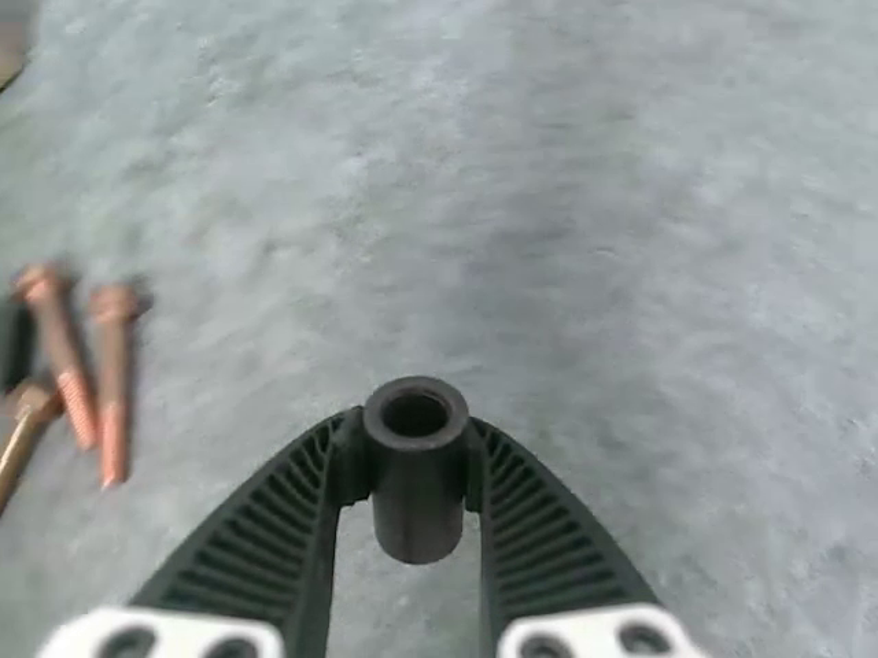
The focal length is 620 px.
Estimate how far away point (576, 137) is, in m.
0.240
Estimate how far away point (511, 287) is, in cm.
23.1
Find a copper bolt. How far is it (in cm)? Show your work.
Location: (41, 287)
Edges: (32, 267), (95, 426)
Size in the image = sqrt((95 - 32)^2 + (426 - 267)^2) = 171 px
Real size: about 6.6 cm
Distance = focal length * real size / size in the image = 620 * 6.6 / 171 = 23.9 cm
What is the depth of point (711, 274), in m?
0.224
